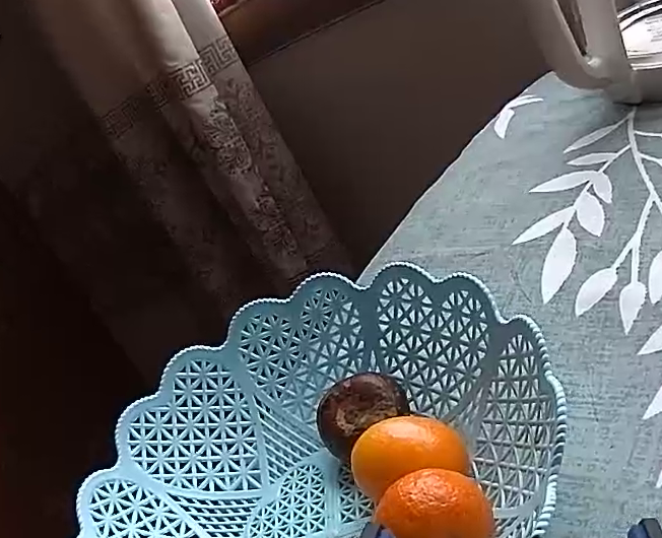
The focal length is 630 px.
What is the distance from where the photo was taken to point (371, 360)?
0.293 metres

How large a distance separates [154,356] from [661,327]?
1.504 meters

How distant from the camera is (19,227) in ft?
4.924

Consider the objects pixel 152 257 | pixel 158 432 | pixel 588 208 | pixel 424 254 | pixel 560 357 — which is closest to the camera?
pixel 560 357

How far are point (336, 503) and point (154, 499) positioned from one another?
9.3 centimetres

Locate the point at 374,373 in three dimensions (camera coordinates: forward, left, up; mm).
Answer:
(274, -19, -46)

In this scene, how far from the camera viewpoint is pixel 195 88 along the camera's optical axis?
94.9 cm

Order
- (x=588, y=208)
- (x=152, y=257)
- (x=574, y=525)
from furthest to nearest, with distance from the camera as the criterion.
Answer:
(x=152, y=257) → (x=588, y=208) → (x=574, y=525)

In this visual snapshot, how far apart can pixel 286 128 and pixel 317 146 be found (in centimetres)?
7.1

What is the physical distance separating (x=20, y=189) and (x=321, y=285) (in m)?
1.378

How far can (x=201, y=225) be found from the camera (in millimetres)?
1160

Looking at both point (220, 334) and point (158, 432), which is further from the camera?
point (220, 334)

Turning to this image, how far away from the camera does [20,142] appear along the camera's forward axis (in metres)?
1.342

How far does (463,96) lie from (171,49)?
18.04 inches

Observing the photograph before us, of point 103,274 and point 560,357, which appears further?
point 103,274

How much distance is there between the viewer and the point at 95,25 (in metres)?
1.009

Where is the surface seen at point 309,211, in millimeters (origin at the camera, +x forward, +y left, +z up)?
(1066, 39, 97)

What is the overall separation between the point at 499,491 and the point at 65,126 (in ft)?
4.332

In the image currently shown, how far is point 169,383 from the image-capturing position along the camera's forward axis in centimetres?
30.7

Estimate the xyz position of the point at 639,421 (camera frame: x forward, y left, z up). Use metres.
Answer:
(0.210, -0.115, -0.057)

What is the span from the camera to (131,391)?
1.701 meters

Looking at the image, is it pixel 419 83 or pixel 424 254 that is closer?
pixel 424 254

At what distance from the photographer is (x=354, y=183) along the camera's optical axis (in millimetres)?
1086
